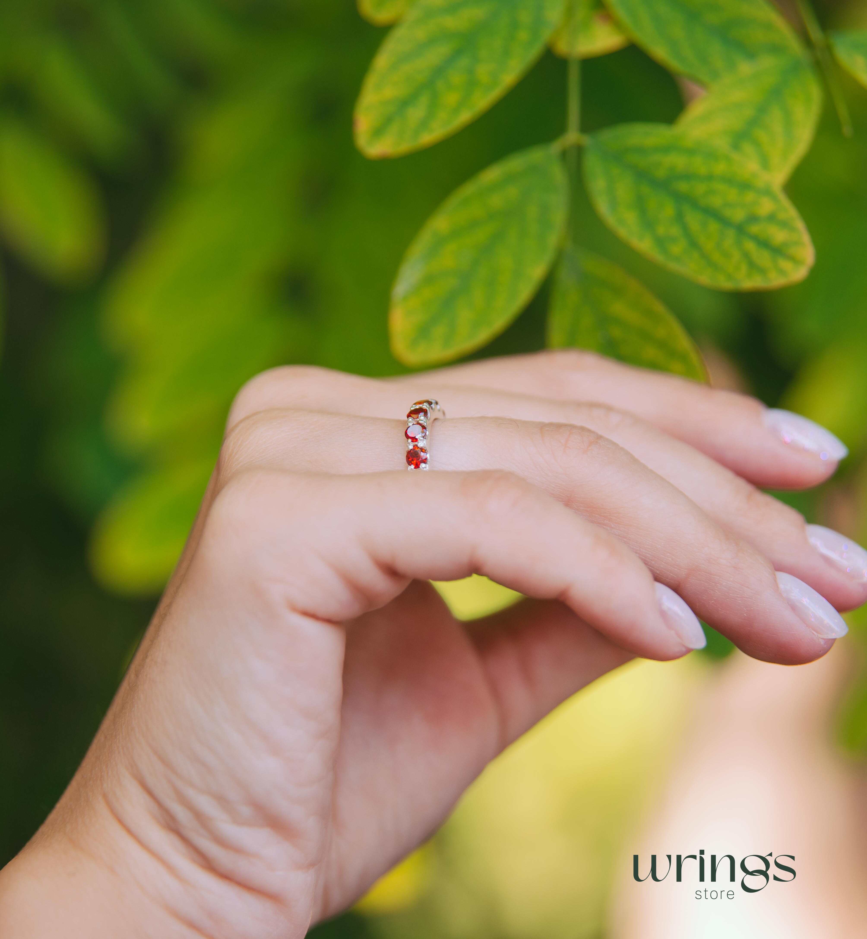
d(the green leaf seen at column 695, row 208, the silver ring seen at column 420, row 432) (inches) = 2
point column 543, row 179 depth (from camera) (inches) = 8
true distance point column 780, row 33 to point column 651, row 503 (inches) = 3
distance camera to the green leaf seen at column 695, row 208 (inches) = 7
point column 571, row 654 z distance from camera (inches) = 9
